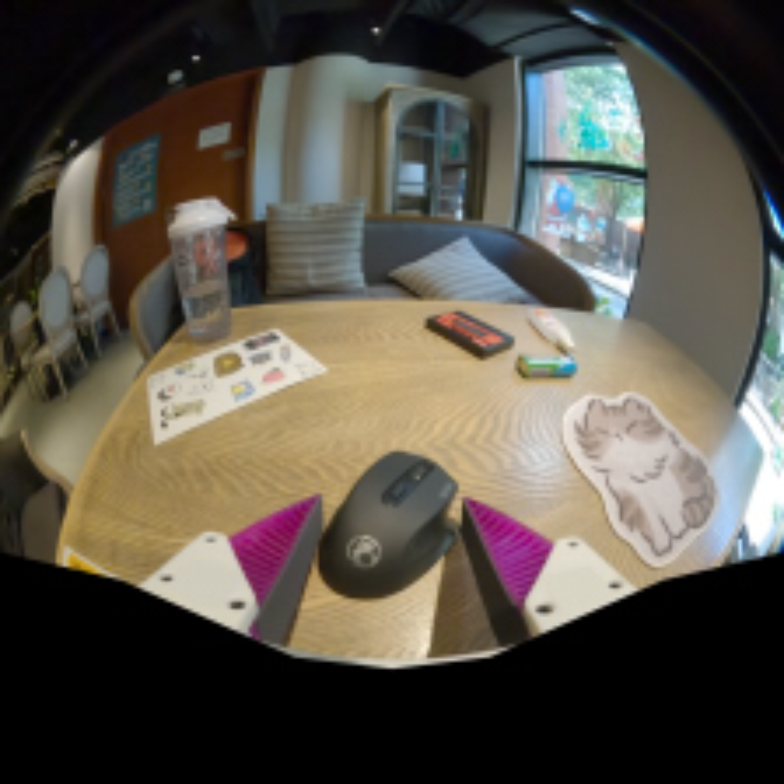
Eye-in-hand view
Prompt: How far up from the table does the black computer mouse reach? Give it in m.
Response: About 0.038 m

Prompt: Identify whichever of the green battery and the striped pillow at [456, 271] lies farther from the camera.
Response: The striped pillow

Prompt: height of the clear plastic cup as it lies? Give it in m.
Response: About 0.211 m

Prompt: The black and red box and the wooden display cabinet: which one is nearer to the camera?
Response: The black and red box

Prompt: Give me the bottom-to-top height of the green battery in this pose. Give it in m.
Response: About 0.020 m

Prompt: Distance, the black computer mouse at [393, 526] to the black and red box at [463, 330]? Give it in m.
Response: About 0.334 m

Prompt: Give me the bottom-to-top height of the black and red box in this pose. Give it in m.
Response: About 0.018 m

